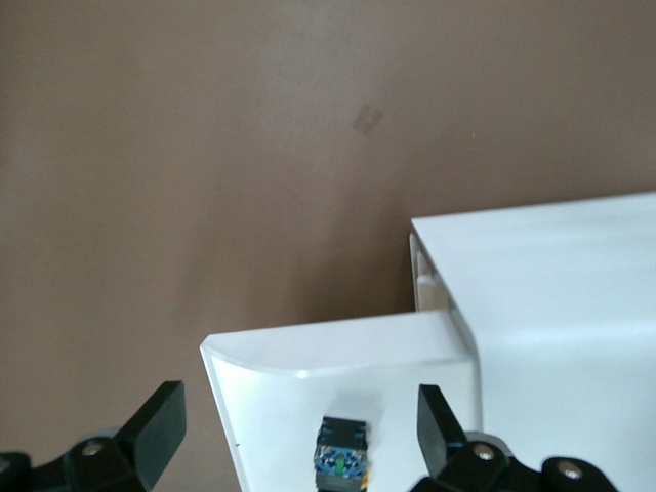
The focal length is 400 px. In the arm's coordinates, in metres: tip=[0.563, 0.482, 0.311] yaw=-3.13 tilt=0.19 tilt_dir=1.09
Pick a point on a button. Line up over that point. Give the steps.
Button: at (340, 460)
Going straight down, the gripper lands at: (342, 223)
Error right in the picture ≈ 0.010 m
Error up in the picture ≈ -0.115 m
Picture right, in the arm's axes = (cos(yaw), sin(yaw)) = (cos(-3.13), sin(-3.13)) = (-1.000, -0.012)
Picture up, in the arm's axes = (-sin(yaw), cos(yaw)) = (0.012, -1.000)
Move = error right · picture right + error up · picture up = 0.010 · (-1.000, -0.012) + (-0.115) · (0.012, -1.000) = (-0.011, 0.115) m
New position = tip + move = (0.563, 0.482) + (-0.011, 0.115) = (0.552, 0.597) m
Distance to move = √((-0.011)² + 0.115²) = 0.116 m
Lined up before moving (within 0.02 m)? 0.116 ≥ 0.02, so no
